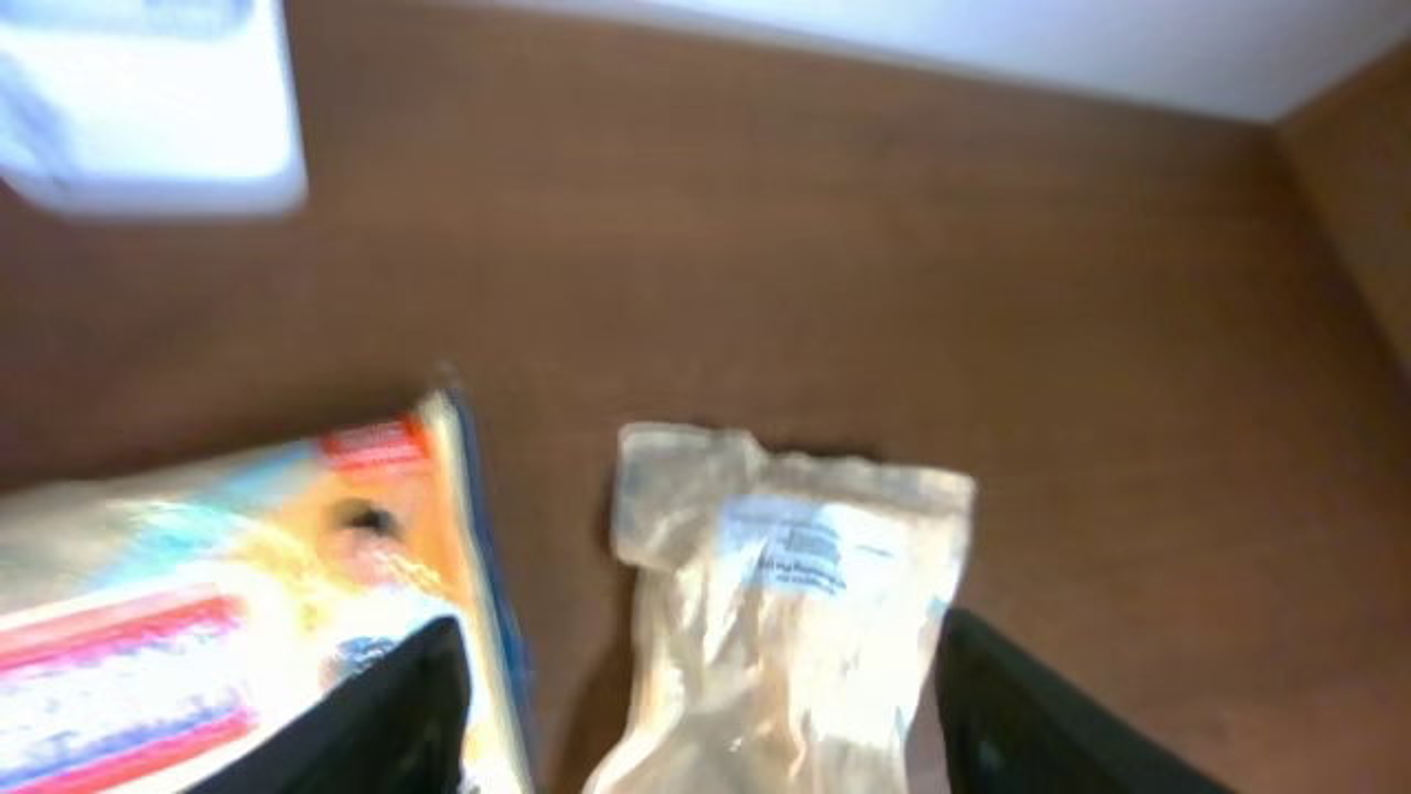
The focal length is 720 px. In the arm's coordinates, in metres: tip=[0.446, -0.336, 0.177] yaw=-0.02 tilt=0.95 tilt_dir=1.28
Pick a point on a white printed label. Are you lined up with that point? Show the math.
White printed label: at (825, 550)
Where the gripper would land, going straight down: (525, 700)
Offset right in the image ≈ 0.101 m
Offset up in the image ≈ 0.054 m
Image right, in the arm's axes = (cos(yaw), sin(yaw)) = (cos(-0.02), sin(-0.02)) = (1.000, -0.020)
Image up, in the arm's axes = (-sin(yaw), cos(yaw)) = (0.020, 1.000)
Move = offset right * image right + offset up * image up = 0.101 * (1.000, -0.020) + 0.054 * (0.020, 1.000) = (0.102, 0.052) m
Target = tip + move = (0.446, -0.336) + (0.102, 0.052) = (0.548, -0.284) m
Length of the move = sqrt(0.102^2 + 0.052^2) = 0.114 m
Lined up (within 0.02 m)? 0.114 >= 0.02, so no
